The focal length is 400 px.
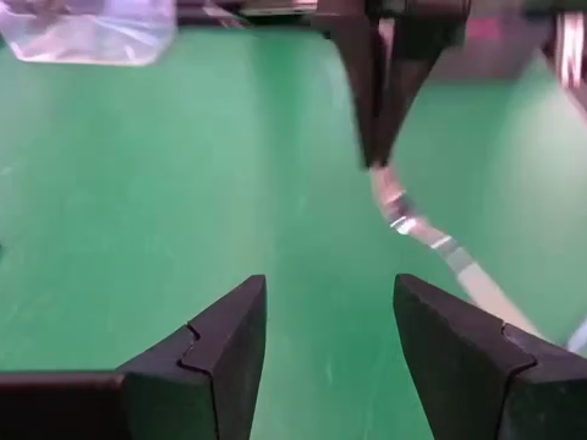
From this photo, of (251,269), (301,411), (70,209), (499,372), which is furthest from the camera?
(70,209)

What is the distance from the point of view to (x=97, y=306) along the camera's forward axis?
249mm

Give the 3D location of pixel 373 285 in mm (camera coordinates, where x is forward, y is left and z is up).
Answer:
(256, -52, -42)

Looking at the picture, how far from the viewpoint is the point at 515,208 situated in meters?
0.30

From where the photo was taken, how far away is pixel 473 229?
288 millimetres

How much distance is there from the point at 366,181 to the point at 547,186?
14.7 centimetres

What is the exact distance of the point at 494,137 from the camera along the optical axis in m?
0.37

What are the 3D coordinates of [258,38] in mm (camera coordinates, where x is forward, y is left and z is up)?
(529, 46, 242)

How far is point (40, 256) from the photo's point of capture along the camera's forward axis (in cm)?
27.9

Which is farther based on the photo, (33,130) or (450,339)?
(33,130)

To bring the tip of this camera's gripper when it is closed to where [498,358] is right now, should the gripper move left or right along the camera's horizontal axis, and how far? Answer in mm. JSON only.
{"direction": "right", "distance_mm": 22}

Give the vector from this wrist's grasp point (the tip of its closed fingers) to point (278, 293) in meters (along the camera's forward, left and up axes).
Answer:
(0.143, 0.020, -0.027)

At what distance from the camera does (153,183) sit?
33.0 cm

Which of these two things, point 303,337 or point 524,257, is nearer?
point 303,337

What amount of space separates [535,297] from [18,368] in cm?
31.1

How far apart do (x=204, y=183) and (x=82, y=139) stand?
0.470 ft

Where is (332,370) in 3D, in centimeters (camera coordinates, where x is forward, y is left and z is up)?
(21.7, -2.1, -8.3)

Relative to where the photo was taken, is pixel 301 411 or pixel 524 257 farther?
pixel 524 257

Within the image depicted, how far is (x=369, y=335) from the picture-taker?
0.759 ft

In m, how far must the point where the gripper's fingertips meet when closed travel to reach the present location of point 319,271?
0.16

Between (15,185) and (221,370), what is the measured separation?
354mm

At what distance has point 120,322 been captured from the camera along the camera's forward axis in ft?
0.79

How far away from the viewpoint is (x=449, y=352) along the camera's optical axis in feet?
0.25

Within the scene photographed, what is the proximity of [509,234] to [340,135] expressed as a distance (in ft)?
0.55

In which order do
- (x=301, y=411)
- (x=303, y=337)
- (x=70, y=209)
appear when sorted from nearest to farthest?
1. (x=301, y=411)
2. (x=303, y=337)
3. (x=70, y=209)

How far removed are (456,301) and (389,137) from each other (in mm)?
129

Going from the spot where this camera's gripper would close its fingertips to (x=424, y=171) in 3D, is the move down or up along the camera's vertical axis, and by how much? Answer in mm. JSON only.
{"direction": "up", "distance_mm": 61}
